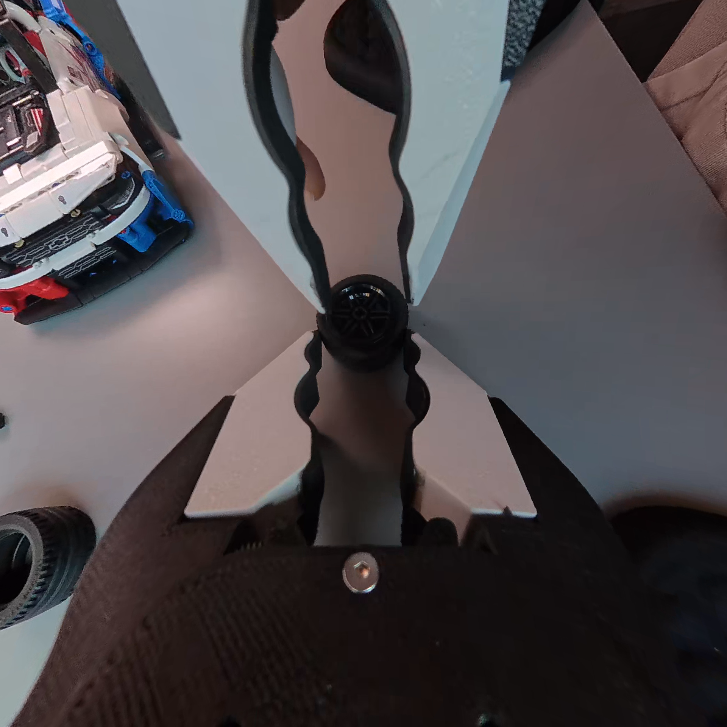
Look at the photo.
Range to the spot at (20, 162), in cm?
16.1 centimeters
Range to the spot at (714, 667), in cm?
9.3 centimeters
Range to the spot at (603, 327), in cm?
14.6 centimeters
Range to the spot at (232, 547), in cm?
5.8 centimeters
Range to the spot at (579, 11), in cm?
21.1 centimeters
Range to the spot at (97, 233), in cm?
16.6 centimeters
